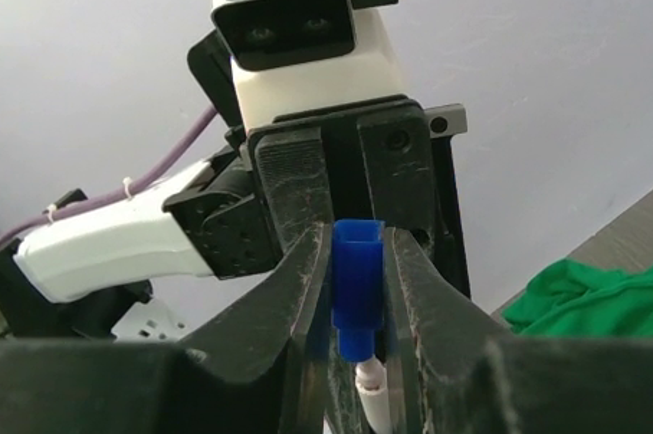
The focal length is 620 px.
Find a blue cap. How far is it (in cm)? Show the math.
Location: (355, 260)
Edges: (356, 220), (356, 361)
Size in pixels = 361 - 220 = 141 px
Actual size ≈ 3.1 cm
Depth = focal length · actual size / size in pixels = 620 · 3.1 / 141 = 13.6 cm
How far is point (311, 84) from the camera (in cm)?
21.8
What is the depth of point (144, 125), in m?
0.710
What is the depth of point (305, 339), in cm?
8.3
